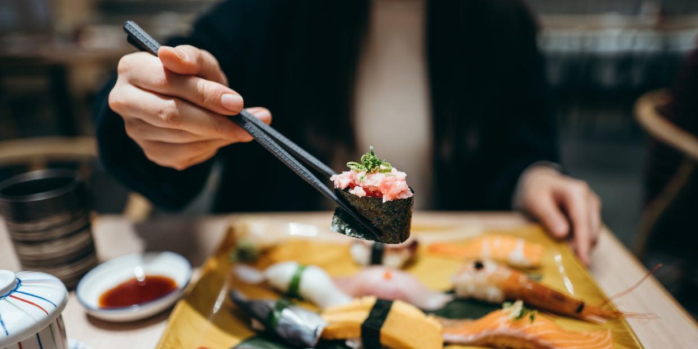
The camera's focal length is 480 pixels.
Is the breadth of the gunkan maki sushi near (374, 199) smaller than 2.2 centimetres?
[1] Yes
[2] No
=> 2
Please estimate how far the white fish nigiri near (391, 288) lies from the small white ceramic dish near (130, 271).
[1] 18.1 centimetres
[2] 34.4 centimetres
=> 1
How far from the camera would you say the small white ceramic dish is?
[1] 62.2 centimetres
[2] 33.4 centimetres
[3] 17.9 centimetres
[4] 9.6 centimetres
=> 2
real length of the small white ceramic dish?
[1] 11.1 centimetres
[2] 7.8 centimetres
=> 2
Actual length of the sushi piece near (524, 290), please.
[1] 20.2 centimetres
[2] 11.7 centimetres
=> 2
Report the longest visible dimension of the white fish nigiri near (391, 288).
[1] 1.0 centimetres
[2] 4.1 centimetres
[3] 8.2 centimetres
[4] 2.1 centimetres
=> 3
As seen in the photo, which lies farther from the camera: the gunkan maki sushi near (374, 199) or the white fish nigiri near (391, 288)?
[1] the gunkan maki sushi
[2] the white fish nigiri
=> 2
